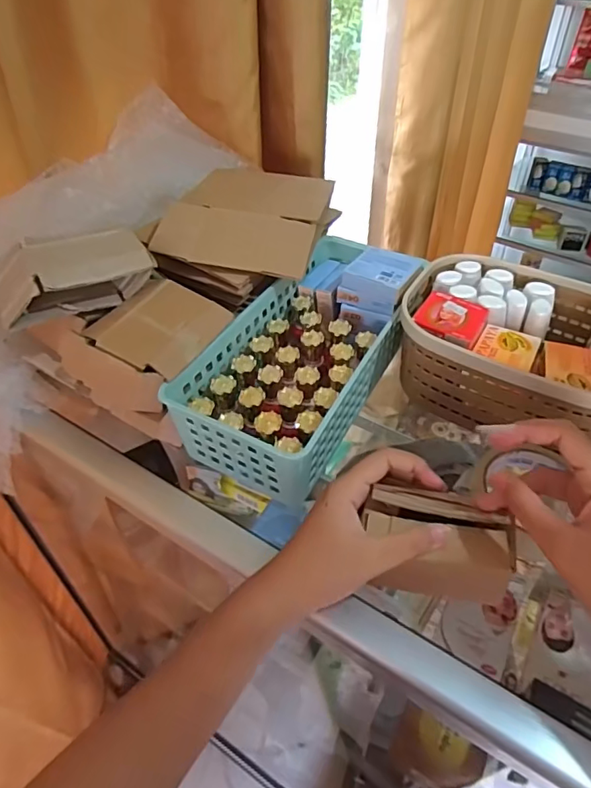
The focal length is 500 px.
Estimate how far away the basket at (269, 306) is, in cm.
49.3
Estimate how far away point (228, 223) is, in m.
0.56
